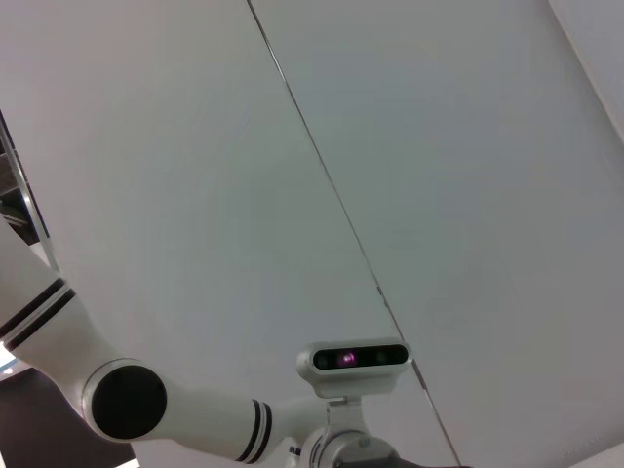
Question: In terms of depth, which comes first from the camera: point <80, 357> or point <394, 303>?
Answer: Point <80, 357> is closer to the camera.

Question: please estimate depth for point <183, 54>
Roughly is fine.
Answer: The camera is 71cm from point <183, 54>.

Question: What's the camera's distance to point <50, 367>? Roughly is fine.
Answer: It's 40cm away.

Question: Next, the distance between point <394, 303> and point <183, 54>. Roughly is fine.
Answer: I'd say 39cm.

